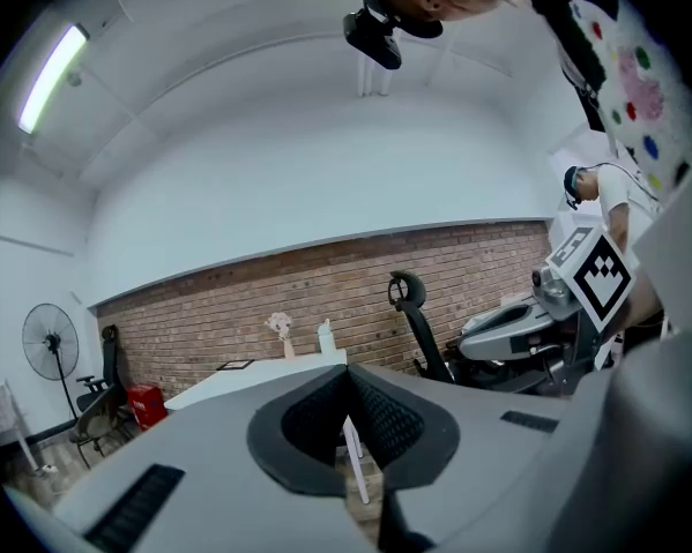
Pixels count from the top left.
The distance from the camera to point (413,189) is 1050 mm.
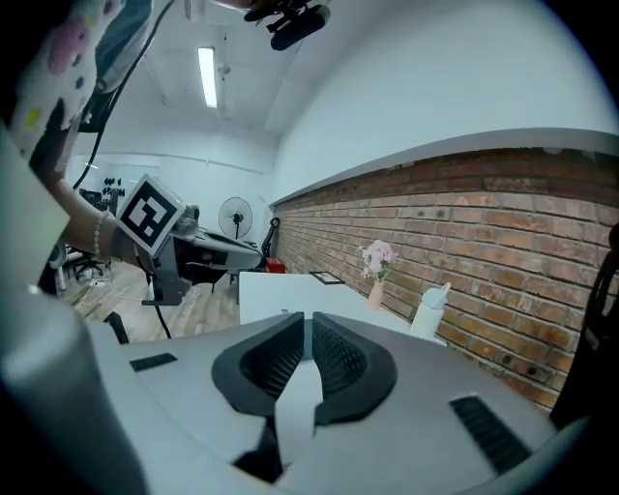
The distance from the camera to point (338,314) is 523 mm.
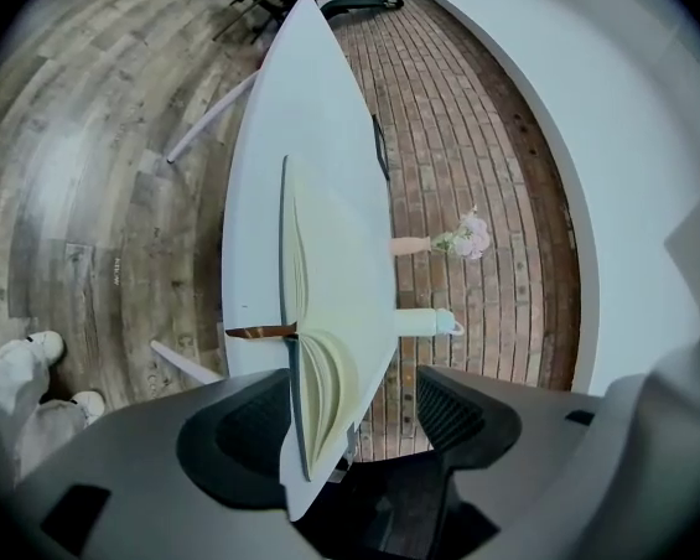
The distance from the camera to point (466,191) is 567 mm.
